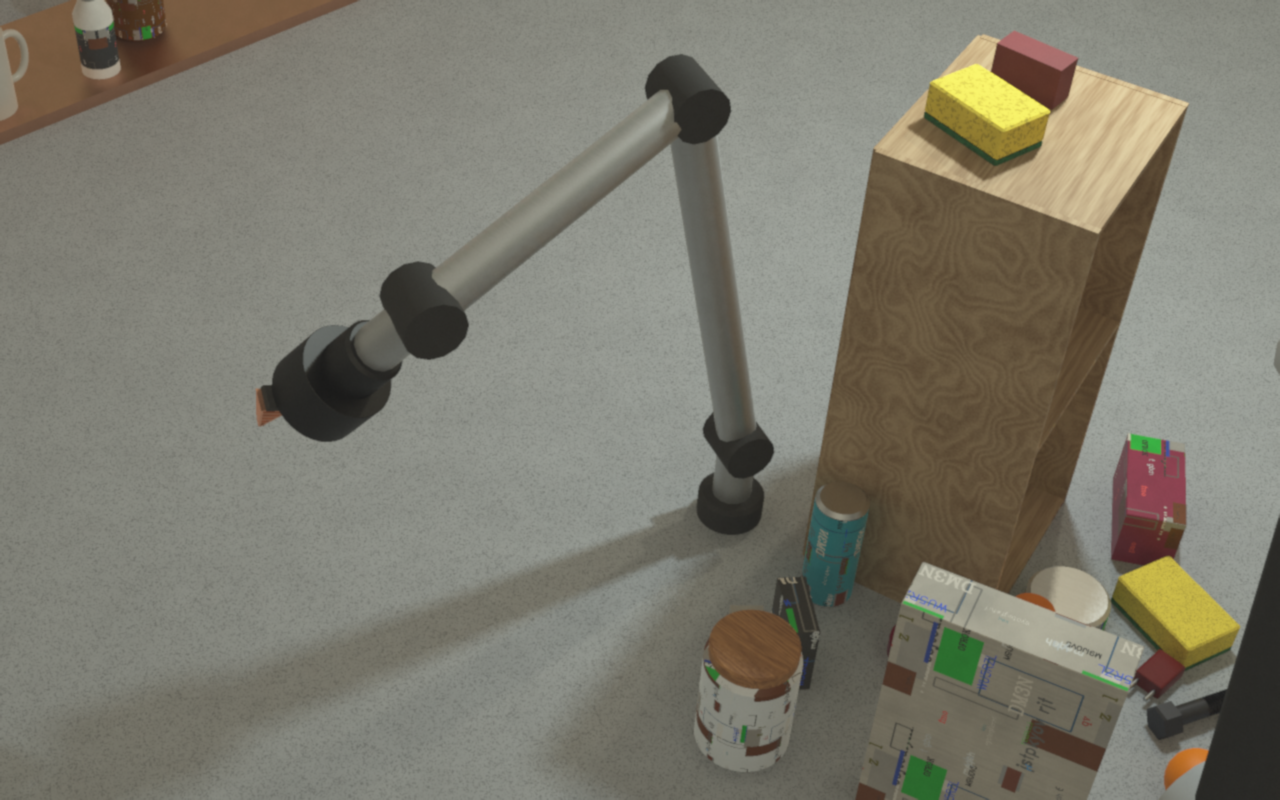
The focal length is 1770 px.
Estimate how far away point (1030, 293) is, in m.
1.498
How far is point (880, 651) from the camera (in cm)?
175.1
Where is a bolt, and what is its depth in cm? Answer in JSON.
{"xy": [1182, 714], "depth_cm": 168.3}
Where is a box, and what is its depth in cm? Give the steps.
Position in the image: (1148, 500)
Opposite edges: (1148, 563), (1151, 437)
Apparent size = √((1151 - 1148)² + (563 - 437)²) = 126 px
Physical size ≈ 14.0 cm
Distance from the camera = focal length · physical size / apparent size = 1770 · 14.0 / 126 = 196.7 cm
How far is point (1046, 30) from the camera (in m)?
2.673
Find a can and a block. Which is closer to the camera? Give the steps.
Can: at (835, 542), depth ≈ 172.1 cm
Block: at (1034, 68), depth ≈ 155.3 cm
Compare the depths: 155.3 < 172.1
Answer: block
